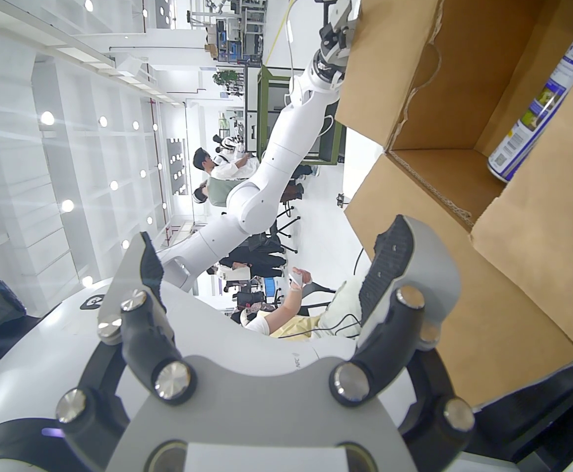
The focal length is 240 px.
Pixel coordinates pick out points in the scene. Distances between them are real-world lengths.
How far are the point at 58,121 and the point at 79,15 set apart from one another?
2.01 metres

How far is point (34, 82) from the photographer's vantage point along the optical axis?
3197mm

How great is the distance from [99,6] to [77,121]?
237.3 cm

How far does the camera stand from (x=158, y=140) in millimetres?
6200

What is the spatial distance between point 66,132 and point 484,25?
19.253 ft

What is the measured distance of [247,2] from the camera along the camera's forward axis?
436.9cm

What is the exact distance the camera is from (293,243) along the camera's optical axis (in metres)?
4.13

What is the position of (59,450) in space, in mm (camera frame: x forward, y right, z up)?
(198, -220, -212)

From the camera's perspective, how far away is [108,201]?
485.1 cm

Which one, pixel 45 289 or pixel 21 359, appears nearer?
pixel 21 359

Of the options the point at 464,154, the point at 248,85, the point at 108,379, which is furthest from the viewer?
the point at 248,85

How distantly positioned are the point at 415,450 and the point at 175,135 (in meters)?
7.48

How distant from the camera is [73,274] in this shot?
171.73 inches

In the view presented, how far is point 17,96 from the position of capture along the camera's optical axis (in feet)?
9.82

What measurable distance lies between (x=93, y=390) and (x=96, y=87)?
21.870ft

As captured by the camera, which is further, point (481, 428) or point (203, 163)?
point (203, 163)

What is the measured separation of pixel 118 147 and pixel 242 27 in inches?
155.79

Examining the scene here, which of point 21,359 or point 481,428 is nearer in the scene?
point 21,359

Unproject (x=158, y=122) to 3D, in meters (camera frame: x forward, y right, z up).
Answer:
(6.092, -3.625, 3.186)

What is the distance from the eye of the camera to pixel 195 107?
19.629 ft

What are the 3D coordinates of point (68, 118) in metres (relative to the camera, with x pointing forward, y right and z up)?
(3.844, -4.144, 2.223)

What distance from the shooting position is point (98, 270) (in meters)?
4.67

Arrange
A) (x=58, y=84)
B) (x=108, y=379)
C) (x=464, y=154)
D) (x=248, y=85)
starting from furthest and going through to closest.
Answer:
1. (x=58, y=84)
2. (x=248, y=85)
3. (x=464, y=154)
4. (x=108, y=379)
